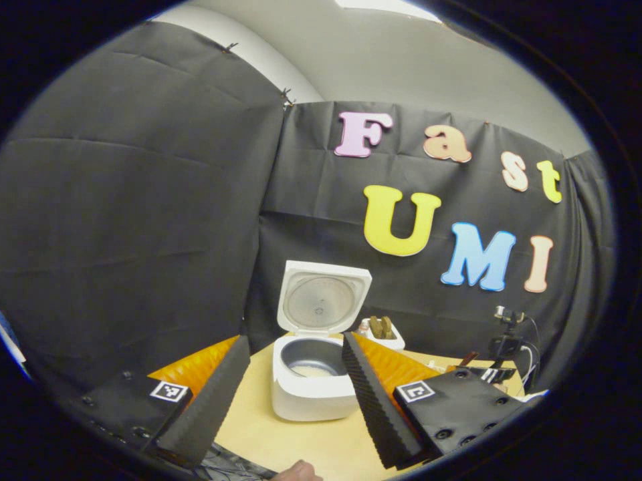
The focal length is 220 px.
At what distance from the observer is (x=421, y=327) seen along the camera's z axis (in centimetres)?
90.7

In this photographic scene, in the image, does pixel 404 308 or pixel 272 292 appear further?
pixel 272 292

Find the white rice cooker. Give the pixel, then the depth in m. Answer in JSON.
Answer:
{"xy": [312, 394], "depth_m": 0.335}

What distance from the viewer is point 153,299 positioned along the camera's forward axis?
1.987ft

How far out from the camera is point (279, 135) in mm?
1207

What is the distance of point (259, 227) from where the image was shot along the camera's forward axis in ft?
3.851

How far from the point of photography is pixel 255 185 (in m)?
1.091

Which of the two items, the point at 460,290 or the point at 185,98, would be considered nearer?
the point at 185,98

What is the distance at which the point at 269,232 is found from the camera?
1.144m

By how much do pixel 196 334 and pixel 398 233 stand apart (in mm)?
1109

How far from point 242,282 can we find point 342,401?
2.933ft

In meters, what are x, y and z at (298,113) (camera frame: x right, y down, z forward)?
(-0.121, -0.973, 1.196)

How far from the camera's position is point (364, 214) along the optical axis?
3.281 feet

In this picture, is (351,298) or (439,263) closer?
(351,298)

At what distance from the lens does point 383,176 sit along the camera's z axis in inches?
38.67

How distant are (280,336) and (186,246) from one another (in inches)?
30.86

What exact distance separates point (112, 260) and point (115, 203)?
0.690ft

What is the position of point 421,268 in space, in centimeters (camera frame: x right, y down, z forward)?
(47.6, 14.3, 91.9)
